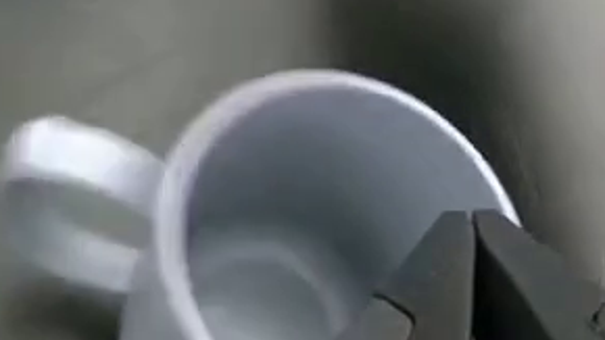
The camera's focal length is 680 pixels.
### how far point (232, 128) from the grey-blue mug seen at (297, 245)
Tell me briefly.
Just about 3.1 inches.

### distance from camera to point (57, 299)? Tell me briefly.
8.5 inches or so.

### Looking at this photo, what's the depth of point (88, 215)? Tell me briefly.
Around 9.0 inches.

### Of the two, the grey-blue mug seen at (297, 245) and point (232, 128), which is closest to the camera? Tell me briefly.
It's point (232, 128).

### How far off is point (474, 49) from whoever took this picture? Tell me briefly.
Point (474, 49) sits about 13.4 inches away.

